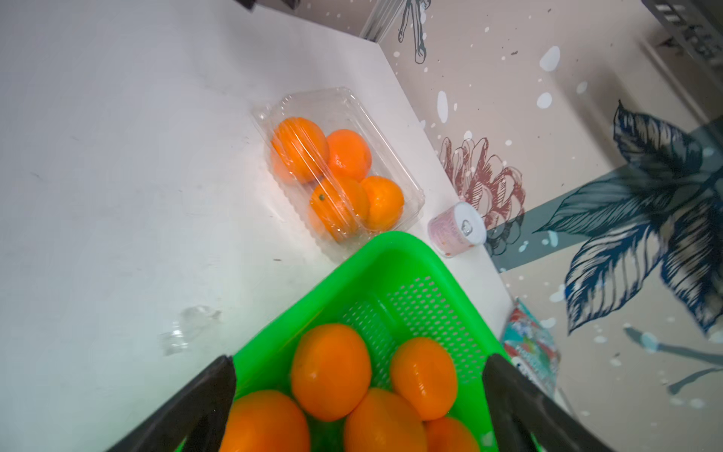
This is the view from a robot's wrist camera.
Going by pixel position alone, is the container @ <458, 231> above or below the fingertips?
above
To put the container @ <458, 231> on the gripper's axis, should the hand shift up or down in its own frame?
down
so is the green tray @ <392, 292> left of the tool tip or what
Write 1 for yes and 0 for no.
0
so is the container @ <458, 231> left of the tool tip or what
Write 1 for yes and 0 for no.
0
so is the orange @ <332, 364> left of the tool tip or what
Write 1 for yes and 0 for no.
1
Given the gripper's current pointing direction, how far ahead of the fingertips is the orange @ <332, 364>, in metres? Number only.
0.081
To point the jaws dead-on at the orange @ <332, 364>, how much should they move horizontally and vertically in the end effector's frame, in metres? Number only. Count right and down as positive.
-0.024, 0.110
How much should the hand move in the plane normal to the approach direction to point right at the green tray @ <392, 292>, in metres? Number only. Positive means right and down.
0.040, 0.128
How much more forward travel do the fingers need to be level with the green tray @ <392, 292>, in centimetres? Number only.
18.7
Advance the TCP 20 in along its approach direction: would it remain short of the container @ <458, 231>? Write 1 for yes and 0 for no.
0
